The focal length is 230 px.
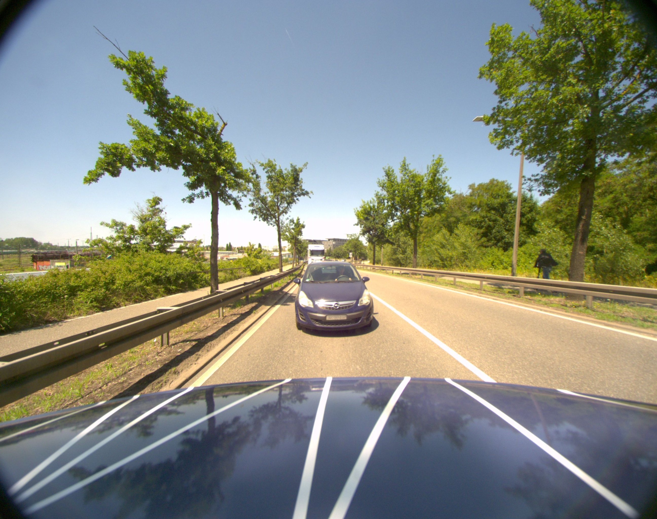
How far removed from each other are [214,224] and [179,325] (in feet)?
12.8

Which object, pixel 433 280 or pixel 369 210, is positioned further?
pixel 369 210

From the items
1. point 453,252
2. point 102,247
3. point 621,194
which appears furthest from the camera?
point 453,252

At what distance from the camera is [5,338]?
448cm

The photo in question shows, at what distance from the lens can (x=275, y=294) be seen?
10073 millimetres

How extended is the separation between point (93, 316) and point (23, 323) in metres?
1.20

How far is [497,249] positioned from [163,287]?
3049 cm

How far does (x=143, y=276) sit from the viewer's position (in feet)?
27.8

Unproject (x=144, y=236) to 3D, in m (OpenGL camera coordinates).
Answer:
(-10.25, 1.41, -12.77)

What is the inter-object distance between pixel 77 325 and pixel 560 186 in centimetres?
1398

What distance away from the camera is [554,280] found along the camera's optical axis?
30.5 feet

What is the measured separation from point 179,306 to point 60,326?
278cm

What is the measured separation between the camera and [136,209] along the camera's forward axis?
41.8 feet

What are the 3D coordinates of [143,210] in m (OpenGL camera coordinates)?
(-10.00, 2.77, -12.36)

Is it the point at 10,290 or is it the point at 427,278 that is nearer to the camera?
the point at 10,290

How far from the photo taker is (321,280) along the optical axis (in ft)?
22.9

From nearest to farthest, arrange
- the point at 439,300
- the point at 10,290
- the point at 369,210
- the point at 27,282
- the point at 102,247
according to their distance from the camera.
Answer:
1. the point at 10,290
2. the point at 27,282
3. the point at 439,300
4. the point at 102,247
5. the point at 369,210

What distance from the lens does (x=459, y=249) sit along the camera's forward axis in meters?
22.7

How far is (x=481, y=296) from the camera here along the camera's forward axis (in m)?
8.88

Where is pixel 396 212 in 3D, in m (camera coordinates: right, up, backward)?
(5.81, 4.30, -20.02)

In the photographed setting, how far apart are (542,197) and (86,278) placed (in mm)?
14380

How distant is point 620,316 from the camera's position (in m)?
5.54

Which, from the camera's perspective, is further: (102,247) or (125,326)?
(102,247)
